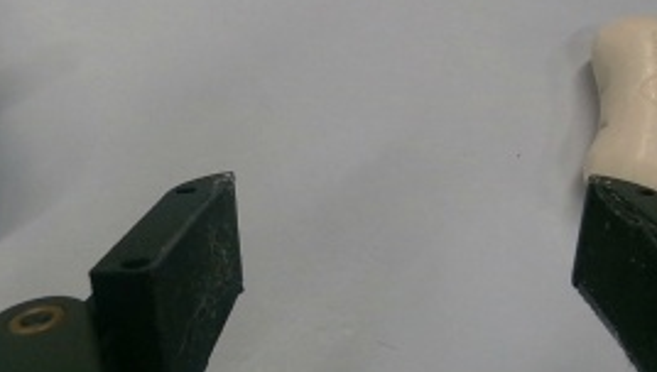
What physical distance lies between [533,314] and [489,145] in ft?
0.237

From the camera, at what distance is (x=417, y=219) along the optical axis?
8.05 inches

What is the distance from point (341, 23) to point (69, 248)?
0.482 ft

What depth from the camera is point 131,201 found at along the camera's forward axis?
206 mm

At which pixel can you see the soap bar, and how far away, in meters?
(655, 113), 0.192 meters

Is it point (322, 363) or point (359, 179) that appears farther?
point (359, 179)

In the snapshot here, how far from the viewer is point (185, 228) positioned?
0.278 ft

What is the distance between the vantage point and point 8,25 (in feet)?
0.799

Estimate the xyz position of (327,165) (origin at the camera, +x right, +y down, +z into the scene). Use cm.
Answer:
(0.0, -0.8, 21.5)

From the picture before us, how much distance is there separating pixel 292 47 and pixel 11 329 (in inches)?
7.41

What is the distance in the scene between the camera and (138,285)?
7.4 centimetres

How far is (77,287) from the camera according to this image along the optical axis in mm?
191

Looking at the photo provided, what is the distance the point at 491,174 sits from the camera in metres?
0.213

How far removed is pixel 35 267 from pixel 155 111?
0.074m

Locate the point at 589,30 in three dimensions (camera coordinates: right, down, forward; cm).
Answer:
(12.4, -7.4, 24.7)

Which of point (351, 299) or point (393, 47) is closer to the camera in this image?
point (351, 299)

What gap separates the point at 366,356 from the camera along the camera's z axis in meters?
0.181

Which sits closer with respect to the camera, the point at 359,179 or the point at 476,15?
the point at 359,179
